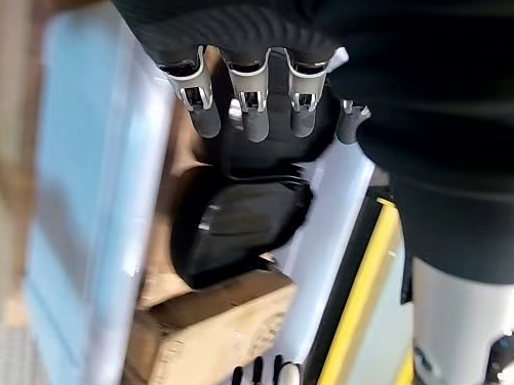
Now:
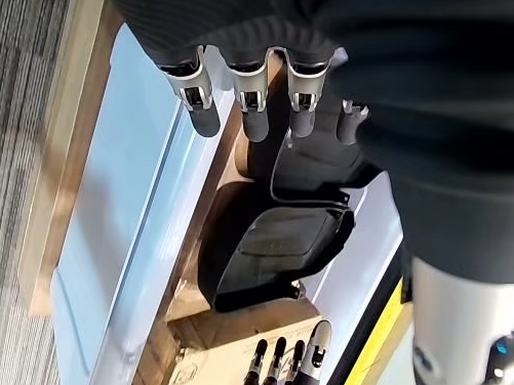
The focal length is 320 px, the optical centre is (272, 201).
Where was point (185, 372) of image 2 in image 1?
[172, 351]
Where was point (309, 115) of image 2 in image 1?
on the gripper
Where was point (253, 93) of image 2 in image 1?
on the gripper
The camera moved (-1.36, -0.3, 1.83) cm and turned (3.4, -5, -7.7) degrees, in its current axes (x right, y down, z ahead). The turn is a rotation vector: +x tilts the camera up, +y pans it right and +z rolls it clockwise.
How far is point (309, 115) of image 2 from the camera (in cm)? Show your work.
Same point in image 1: it moves with the camera, so can't triangulate
Depth by eye ≈ 17.3 cm
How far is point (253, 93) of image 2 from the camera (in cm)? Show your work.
Same point in image 1: it moves with the camera, so can't triangulate
Depth by eye ≈ 15.5 cm
